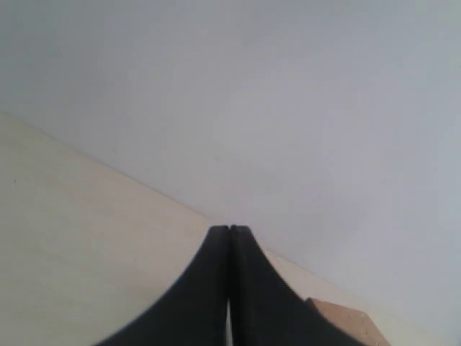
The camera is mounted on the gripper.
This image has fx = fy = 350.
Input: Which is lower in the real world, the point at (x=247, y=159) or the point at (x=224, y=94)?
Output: the point at (x=247, y=159)
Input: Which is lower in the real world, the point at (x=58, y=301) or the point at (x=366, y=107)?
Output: the point at (x=58, y=301)
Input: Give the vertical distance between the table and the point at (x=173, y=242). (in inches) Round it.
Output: roughly 0 in
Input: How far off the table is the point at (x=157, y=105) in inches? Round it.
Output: roughly 6 in
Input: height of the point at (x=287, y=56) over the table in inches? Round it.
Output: roughly 14 in
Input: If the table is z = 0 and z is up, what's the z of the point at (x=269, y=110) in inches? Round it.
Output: roughly 10 in
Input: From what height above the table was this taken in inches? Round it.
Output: roughly 12 in
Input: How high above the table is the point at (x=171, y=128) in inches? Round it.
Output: roughly 5 in
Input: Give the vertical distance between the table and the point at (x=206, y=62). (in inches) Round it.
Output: roughly 10 in
